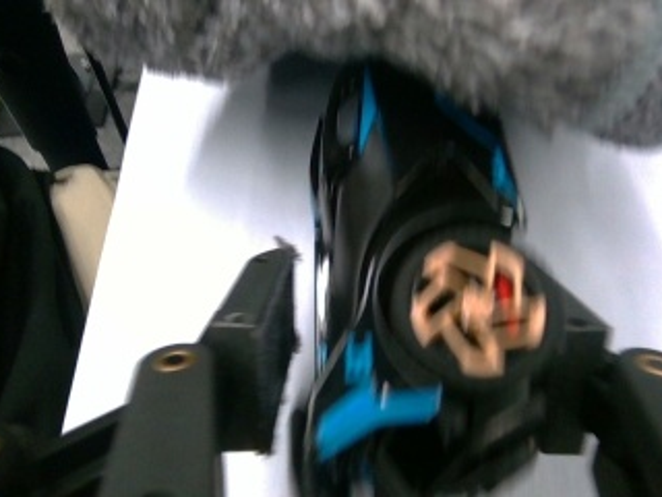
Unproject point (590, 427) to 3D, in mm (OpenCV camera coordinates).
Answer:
(40, 28, 67)

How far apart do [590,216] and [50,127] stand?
44.5cm

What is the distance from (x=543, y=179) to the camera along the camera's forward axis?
139mm

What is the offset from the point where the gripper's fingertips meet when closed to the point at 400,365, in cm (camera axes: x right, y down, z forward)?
(-0.2, 0.8, -5.0)

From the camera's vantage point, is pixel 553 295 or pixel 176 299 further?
pixel 176 299

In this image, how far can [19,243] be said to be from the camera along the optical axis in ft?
0.77

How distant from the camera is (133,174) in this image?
0.16m

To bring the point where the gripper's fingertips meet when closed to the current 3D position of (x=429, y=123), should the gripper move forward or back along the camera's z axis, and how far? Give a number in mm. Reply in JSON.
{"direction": "back", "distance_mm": 30}

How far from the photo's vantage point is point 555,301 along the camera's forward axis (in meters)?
0.06

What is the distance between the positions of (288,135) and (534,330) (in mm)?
121

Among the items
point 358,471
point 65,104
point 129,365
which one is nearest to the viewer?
point 358,471

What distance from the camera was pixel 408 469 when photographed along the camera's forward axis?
63 mm

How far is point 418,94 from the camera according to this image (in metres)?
0.09

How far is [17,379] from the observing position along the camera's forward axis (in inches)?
7.56

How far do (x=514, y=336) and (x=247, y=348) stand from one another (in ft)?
0.13

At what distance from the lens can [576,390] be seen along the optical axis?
0.07m

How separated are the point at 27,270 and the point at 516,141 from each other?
0.23m

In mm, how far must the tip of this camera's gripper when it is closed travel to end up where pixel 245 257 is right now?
45

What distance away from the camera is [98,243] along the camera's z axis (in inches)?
10.25

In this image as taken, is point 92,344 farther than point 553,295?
Yes

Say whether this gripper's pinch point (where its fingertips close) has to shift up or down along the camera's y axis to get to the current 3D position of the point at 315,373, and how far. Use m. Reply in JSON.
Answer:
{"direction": "down", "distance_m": 0.021}

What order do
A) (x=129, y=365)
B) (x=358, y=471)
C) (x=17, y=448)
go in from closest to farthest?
(x=17, y=448) < (x=358, y=471) < (x=129, y=365)

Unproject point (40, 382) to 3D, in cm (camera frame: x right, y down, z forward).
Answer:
(-12.6, 5.8, 19.6)

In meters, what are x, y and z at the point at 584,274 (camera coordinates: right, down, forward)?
(0.070, 0.007, 0.122)

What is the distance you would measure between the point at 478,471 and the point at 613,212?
103 millimetres
